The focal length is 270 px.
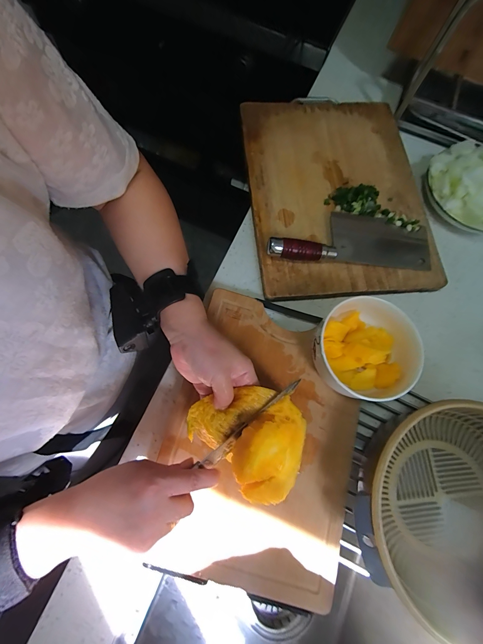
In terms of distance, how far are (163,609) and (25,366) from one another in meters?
0.554

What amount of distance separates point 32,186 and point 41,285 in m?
0.077

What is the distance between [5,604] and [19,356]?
18.9 cm

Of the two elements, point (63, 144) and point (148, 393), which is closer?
point (63, 144)

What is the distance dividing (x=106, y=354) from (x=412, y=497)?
1.414 ft

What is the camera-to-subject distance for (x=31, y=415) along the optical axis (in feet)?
0.718

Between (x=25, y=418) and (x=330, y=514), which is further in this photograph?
(x=330, y=514)

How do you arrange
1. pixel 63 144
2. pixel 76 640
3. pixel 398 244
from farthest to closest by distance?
pixel 398 244
pixel 76 640
pixel 63 144

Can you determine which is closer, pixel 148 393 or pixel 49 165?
pixel 49 165

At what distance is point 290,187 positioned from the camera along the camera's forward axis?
0.476 metres

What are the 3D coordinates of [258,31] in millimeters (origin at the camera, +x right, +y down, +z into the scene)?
(41, -714, 674)

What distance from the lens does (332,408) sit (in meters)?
0.370

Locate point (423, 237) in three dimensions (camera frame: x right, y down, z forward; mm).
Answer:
(307, -143, 463)

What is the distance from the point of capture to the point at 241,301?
0.401 m

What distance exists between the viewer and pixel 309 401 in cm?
36.9

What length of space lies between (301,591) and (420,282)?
44.7 centimetres

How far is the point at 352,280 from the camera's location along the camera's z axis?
1.424ft

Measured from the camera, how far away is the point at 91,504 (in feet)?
0.771

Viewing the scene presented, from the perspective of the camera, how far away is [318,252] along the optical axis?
415mm

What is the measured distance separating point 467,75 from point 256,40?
48.9 cm

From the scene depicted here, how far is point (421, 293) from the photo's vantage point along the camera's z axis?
1.485 ft

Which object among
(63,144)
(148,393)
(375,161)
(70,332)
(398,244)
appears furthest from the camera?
(148,393)

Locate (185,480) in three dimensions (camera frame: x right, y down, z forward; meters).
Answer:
(-0.050, 0.142, 0.247)
